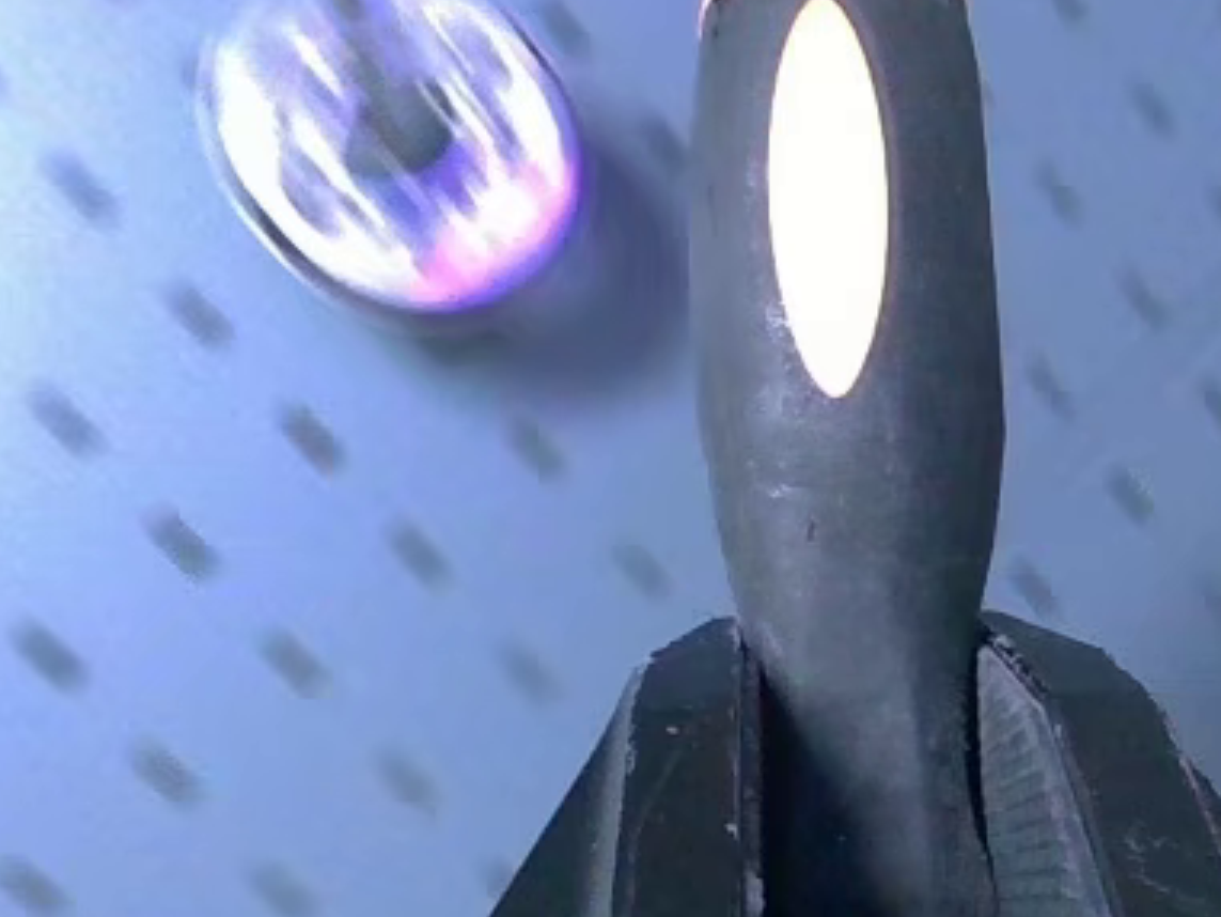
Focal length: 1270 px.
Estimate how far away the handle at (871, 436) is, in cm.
9.9
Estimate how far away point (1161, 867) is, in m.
0.07
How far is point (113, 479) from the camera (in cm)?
21.9
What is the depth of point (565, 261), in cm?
23.3
